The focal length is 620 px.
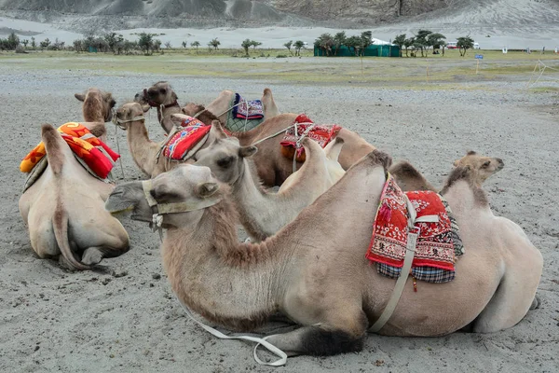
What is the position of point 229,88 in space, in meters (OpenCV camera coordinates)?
(-2.06, -4.06, 25.48)

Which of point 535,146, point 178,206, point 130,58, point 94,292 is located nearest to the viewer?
point 178,206

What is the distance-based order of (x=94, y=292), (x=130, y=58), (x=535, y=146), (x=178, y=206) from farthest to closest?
(x=130, y=58)
(x=535, y=146)
(x=94, y=292)
(x=178, y=206)

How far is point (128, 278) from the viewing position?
5785mm

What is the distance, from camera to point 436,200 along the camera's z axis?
4.36 meters

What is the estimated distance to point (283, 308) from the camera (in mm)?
4086

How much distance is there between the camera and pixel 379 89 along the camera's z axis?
2558cm

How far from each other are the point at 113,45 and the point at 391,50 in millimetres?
33602

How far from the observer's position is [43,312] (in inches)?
198

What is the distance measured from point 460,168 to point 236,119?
4.67 m

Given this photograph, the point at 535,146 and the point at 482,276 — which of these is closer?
the point at 482,276

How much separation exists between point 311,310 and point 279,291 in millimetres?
267

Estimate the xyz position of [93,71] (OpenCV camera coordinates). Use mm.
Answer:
(-10849, -6716, 36000)

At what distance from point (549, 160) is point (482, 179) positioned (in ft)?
18.2

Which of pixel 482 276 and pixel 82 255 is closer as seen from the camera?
pixel 482 276

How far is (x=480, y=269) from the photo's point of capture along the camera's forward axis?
4.18 m

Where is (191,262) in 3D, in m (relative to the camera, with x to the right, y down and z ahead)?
(-0.57, 0.49, 3.99)

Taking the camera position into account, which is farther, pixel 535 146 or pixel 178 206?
pixel 535 146

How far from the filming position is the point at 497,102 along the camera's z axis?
20500mm

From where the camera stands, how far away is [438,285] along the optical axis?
4105 mm

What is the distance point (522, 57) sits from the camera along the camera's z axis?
67812 millimetres

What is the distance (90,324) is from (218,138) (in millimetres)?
1954

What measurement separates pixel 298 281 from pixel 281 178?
412 cm
